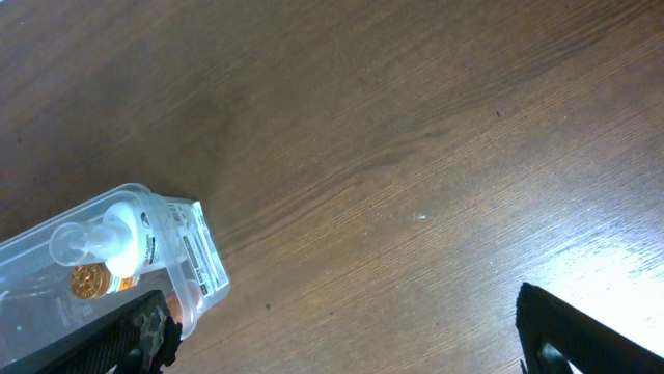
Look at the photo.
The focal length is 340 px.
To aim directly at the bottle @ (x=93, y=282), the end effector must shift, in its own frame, down.
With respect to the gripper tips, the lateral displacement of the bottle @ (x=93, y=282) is 224 mm left.
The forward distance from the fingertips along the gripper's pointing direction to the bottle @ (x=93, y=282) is 176 mm.
